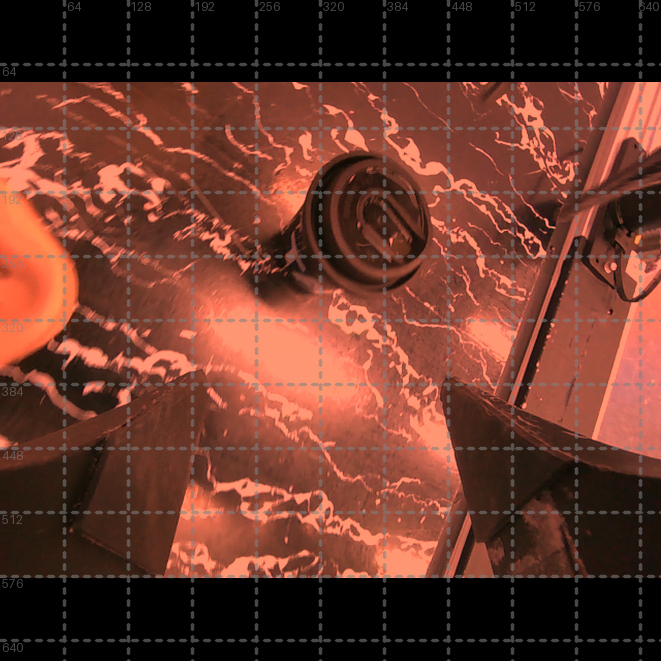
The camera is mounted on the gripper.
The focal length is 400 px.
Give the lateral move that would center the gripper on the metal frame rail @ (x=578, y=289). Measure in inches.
right by 11.5
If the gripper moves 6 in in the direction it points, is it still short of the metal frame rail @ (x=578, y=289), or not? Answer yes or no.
yes
